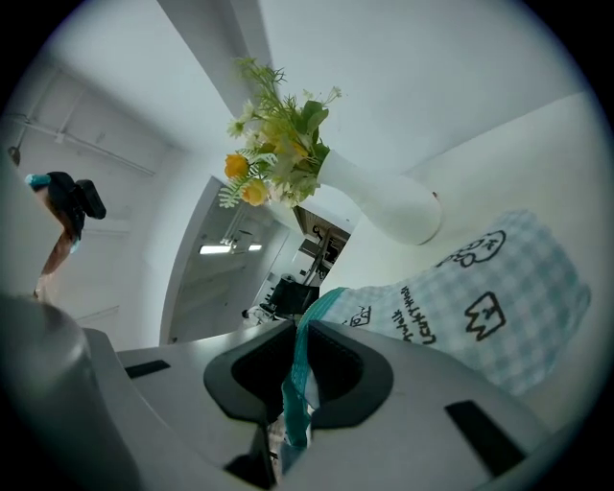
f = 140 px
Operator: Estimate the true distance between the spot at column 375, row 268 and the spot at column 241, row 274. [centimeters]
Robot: Approximately 495.5 centimeters.
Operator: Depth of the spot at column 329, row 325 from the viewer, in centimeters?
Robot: Its depth is about 9.2 centimeters.
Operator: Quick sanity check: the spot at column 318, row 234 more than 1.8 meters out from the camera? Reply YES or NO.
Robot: YES
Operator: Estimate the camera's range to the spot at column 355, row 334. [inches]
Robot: That's 3.1 inches.
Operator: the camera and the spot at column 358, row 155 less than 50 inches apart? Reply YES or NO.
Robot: YES
